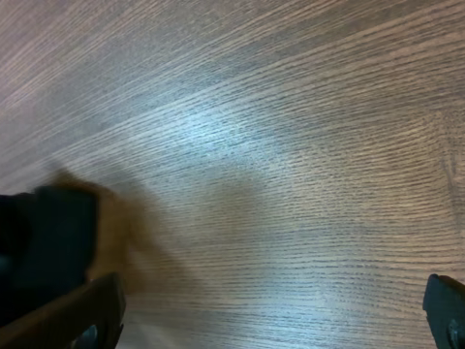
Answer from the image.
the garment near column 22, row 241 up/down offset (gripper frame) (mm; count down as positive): 76
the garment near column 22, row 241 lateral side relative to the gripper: left
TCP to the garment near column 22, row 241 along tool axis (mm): 122
